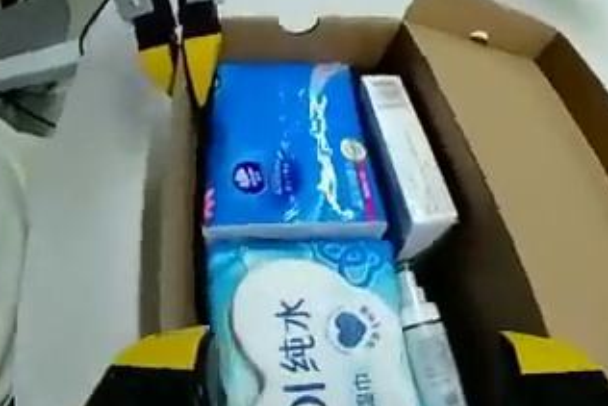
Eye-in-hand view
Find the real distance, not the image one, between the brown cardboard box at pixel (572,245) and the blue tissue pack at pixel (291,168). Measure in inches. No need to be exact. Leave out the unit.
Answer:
6
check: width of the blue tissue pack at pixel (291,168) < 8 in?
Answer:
Yes
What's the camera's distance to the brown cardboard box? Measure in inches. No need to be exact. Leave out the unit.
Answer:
8
